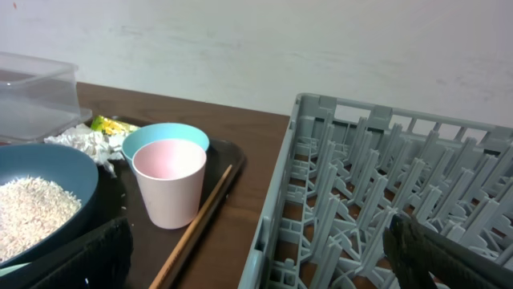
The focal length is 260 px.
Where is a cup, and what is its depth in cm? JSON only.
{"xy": [170, 160], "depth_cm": 30.6}
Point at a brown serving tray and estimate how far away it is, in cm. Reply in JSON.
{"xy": [155, 240], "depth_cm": 28.0}
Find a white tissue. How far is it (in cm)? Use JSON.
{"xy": [100, 145], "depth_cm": 37.2}
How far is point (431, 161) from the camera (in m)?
0.40
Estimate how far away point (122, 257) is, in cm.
9.2
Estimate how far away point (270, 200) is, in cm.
21.5
